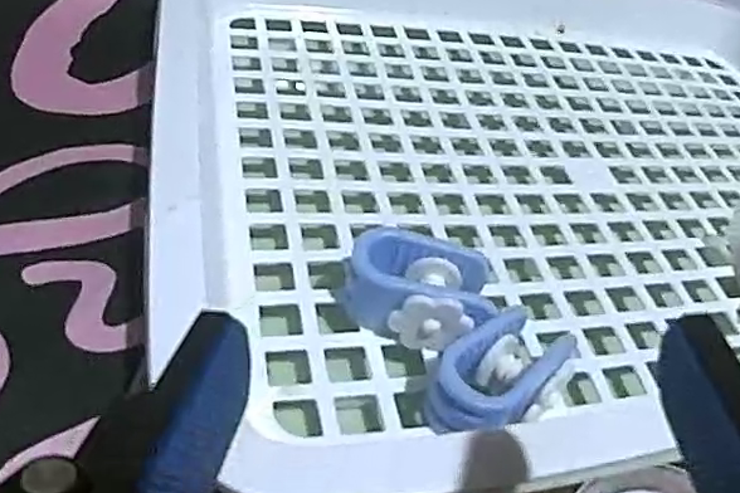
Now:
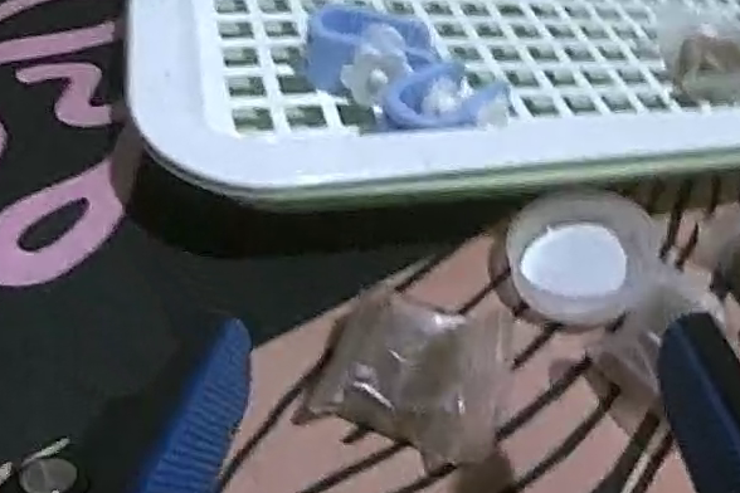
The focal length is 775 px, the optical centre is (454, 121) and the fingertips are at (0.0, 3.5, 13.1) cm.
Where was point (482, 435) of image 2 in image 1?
out of view
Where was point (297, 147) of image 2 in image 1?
[341, 455]
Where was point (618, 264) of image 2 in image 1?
out of view
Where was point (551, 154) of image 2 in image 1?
[623, 443]
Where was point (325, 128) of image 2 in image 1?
[369, 380]
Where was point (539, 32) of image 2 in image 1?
[600, 230]
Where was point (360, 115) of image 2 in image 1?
[408, 359]
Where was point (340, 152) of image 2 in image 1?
[390, 457]
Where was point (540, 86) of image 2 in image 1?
[602, 309]
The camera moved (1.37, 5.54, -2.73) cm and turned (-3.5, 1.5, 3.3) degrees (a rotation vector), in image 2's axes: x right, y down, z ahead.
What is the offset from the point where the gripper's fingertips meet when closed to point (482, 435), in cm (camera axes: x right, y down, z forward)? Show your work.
Match in image 1: out of view, so can't triangulate
Depth: about 15.8 cm
Right of the camera: about 0.6 cm
Down from the camera: about 6.8 cm
From the fingertips = (right, down, depth) - fingertips = (0.6, 6.8, 15.8) - (0.0, 3.5, 13.1) = (0.6, 3.3, 2.7) cm
If I closed now, would that point be between the fingertips? no
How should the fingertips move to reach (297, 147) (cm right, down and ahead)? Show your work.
Match in image 1: (341, 455)
Lens distortion: too large to triangulate
Depth: about 17.9 cm
Right of the camera = (x - centre x) * depth / focal length = (297 - 454) * 17.9 / 775 = -3.6 cm
Down from the camera = (y - centre y) * depth / focal length = (147 - 121) * 17.9 / 775 = 0.6 cm
From the fingertips = (right, down, depth) - fingertips = (-3.6, 0.6, 17.9) - (0.0, 3.5, 13.1) = (-3.6, -2.9, 4.8) cm
If I closed now, would that point be between the fingertips? no
